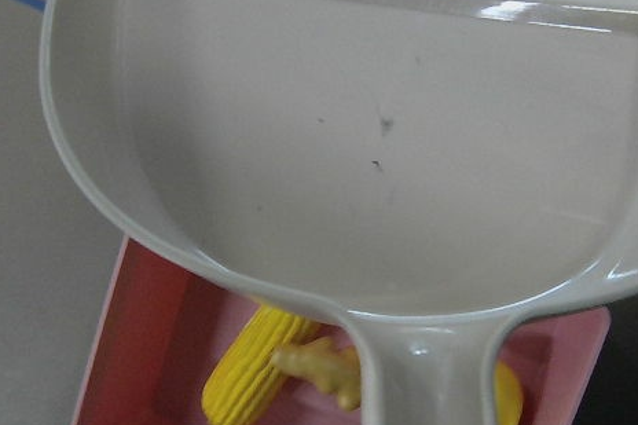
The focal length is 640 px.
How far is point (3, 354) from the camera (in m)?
0.57
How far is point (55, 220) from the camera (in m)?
0.55
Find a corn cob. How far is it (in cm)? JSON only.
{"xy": [242, 383], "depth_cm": 49.9}
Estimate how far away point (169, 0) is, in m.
0.25
